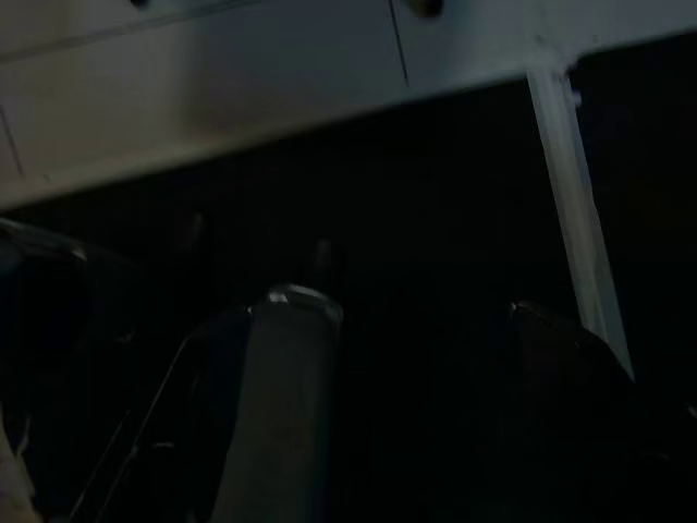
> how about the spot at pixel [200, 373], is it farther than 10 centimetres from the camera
Nope.
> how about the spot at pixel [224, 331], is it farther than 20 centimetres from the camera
Nope.
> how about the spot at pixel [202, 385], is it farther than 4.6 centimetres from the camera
Yep.
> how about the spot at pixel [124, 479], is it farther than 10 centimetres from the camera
Nope.
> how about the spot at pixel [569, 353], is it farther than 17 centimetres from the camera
Nope.
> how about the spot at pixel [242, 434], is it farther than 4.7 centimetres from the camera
Yep.
